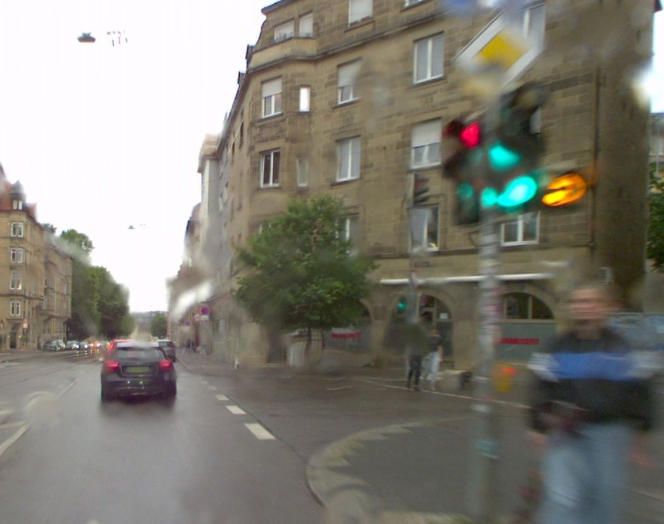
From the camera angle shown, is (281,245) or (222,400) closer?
(222,400)

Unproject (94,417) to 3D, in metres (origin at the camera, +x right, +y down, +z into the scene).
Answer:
(-4.25, 2.77, 10.37)

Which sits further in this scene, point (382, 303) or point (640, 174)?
point (640, 174)

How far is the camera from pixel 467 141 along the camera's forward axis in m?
5.32

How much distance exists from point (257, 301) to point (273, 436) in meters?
16.1

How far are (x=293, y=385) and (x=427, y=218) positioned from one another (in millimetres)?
11917

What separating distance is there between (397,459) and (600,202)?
21081 millimetres

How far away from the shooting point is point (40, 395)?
1425 centimetres

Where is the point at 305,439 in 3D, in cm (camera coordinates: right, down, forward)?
(-39, 245, 864)

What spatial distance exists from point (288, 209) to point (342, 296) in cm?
399

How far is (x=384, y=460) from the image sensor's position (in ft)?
22.8

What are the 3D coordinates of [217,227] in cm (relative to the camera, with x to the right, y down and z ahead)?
(-904, -269, 4819)

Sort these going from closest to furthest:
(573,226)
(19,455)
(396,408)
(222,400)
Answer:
(19,455) → (396,408) → (222,400) → (573,226)

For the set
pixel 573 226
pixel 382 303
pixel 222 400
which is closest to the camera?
pixel 222 400

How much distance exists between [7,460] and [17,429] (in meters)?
2.48

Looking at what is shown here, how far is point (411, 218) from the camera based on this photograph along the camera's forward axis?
91.4ft

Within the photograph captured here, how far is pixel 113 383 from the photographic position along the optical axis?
500 inches

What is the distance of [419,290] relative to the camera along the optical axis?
27628 mm

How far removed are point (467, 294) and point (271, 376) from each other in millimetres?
8417

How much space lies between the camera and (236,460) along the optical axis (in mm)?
7010

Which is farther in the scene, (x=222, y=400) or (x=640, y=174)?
(x=640, y=174)

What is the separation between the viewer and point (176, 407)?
40.7 feet

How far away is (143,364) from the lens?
12989 millimetres
